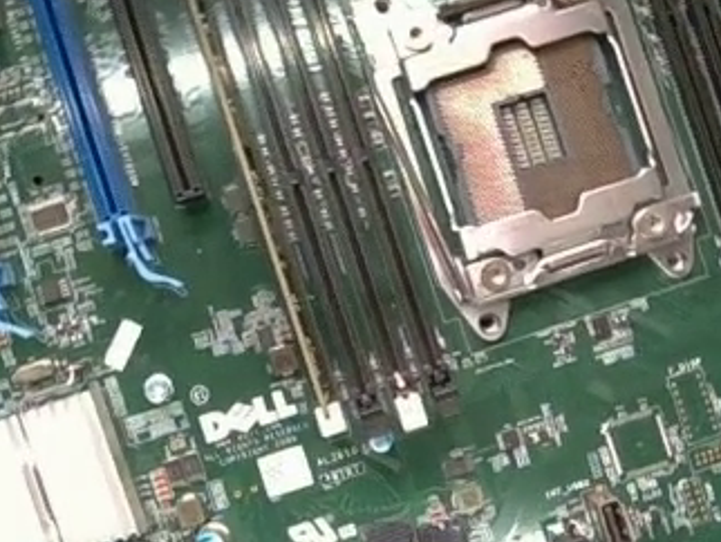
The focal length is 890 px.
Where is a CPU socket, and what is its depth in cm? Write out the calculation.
Location: (520, 101)
Endpoints: (401, 177), (657, 90)
Span in pixels = √((657 - 401)² + (177 - 90)²) = 270 px
True span ≈ 7.8 cm
Distance from the camera = focal length × true span / span in pixels = 890 × 7.8 / 270 = 25.7 cm
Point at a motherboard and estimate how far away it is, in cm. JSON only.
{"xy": [341, 175], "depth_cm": 24.5}
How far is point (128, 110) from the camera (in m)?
0.246
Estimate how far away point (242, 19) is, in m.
0.245
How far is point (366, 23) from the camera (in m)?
0.248
